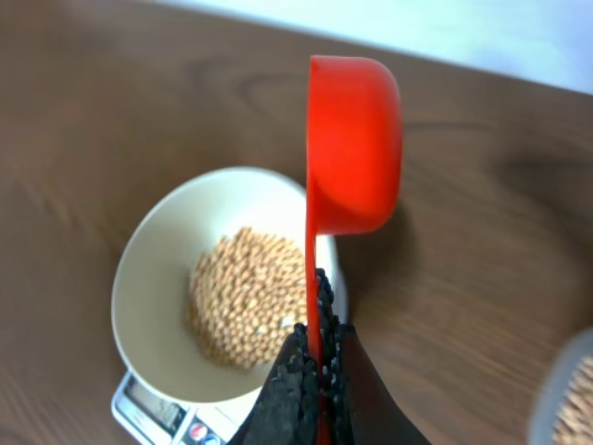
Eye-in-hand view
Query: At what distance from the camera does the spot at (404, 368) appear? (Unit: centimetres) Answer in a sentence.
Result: The spot at (404, 368) sits 31.4 centimetres from the camera.
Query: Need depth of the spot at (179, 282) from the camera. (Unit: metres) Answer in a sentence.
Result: The spot at (179, 282) lies at roughly 0.346 metres from the camera.
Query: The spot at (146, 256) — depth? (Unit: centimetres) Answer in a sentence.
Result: The spot at (146, 256) sits 32.2 centimetres from the camera.
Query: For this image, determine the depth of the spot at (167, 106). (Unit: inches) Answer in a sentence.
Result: The distance between the lens and the spot at (167, 106) is 20.5 inches.
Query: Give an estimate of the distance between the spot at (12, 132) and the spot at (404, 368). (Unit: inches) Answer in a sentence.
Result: Taking depth into account, the spot at (12, 132) and the spot at (404, 368) are 24.6 inches apart.
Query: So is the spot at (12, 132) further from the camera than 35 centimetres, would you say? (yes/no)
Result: Yes.
